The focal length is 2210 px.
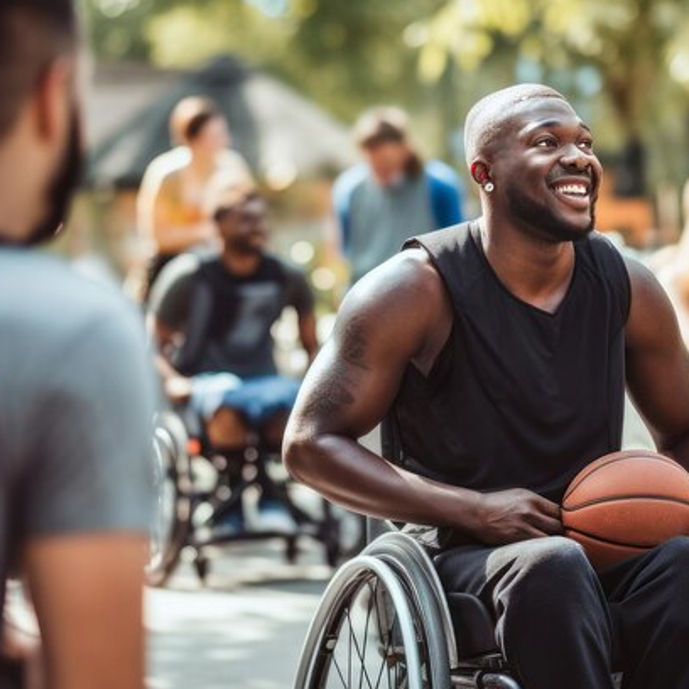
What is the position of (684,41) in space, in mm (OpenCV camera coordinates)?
(3365, -2998, 21817)

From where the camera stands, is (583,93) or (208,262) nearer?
(208,262)

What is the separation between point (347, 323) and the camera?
4.60 metres

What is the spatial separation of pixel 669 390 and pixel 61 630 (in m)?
2.84

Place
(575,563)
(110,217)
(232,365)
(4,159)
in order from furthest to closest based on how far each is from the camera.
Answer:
(110,217)
(232,365)
(575,563)
(4,159)

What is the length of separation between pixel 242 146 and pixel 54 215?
19204mm

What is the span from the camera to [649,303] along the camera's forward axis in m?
4.74

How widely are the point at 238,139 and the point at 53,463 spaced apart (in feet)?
64.0

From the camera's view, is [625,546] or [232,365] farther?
[232,365]

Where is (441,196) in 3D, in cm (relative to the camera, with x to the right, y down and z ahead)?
(48, -73, 1090)

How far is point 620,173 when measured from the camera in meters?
54.6

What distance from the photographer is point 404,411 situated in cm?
468

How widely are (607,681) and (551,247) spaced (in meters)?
1.08

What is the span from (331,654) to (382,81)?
33013 mm

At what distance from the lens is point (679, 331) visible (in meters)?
4.80

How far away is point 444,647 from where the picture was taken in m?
4.01

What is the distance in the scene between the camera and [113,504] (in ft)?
7.12

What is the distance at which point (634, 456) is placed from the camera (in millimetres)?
4419

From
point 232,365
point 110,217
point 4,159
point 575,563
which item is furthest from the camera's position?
point 110,217

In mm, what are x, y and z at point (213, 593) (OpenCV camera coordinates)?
(-573, 1091, 9731)

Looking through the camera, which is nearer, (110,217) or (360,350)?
(360,350)

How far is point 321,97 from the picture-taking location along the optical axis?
3885 centimetres

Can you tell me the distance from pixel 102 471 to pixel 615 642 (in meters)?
2.15
